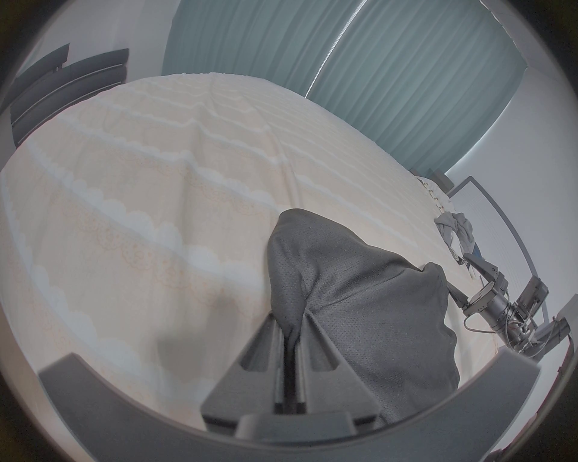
[request] How far away does the spot at <378, 211> sit from the point where this was shot? Report lengths in cm.
[reply] roughly 25.7 cm
[request] The spot at <251, 177> — depth? Report lengths in cm.
[reply] roughly 15.1 cm
[request] For the log: distance between the spot at <251, 177> and the spot at <237, 106>? Report lengths in cm.
[reply] roughly 24.0 cm
